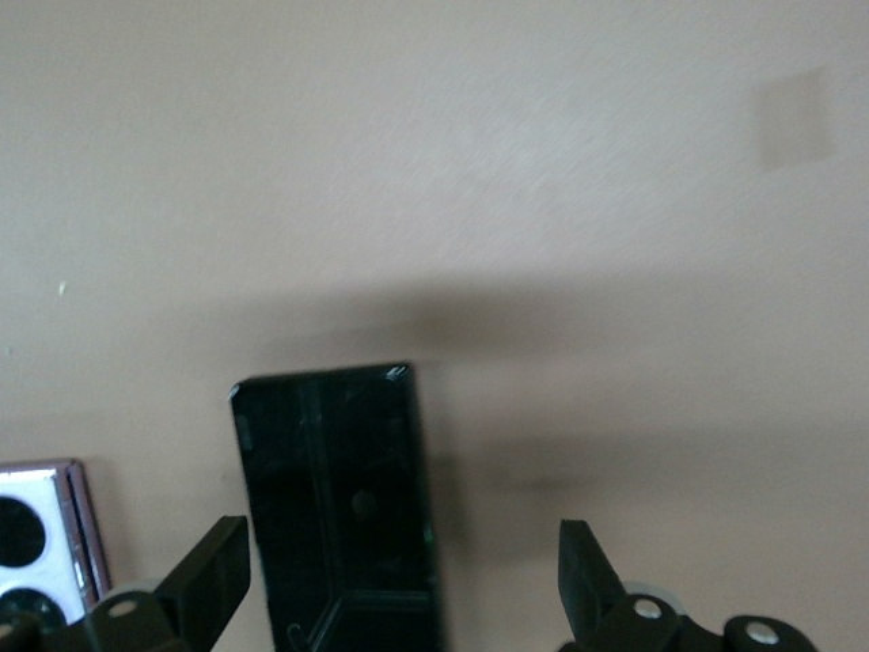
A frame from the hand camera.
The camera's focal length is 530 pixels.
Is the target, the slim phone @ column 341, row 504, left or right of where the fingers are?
Left
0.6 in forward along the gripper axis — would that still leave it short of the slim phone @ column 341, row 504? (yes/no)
Yes
